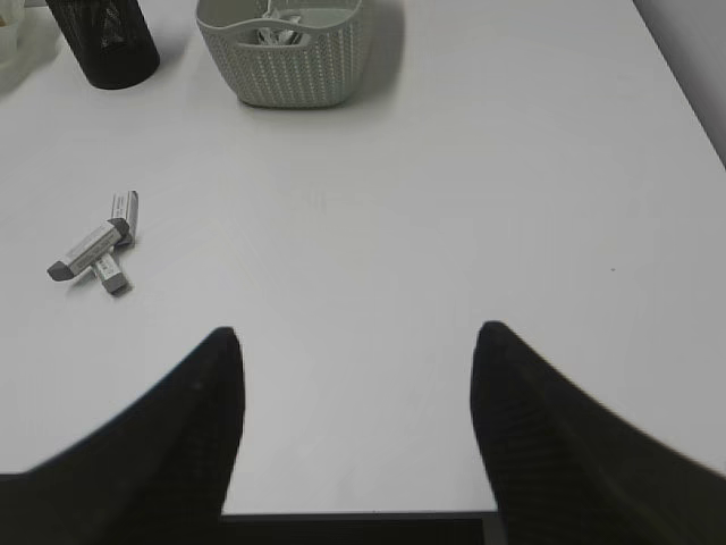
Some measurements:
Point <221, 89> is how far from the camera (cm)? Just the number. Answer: 56.1
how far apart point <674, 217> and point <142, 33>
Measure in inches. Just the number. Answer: 20.3
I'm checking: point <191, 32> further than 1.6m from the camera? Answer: nope
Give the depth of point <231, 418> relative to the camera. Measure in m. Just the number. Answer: 0.110
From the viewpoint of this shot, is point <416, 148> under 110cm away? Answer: yep
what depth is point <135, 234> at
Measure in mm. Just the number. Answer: 449
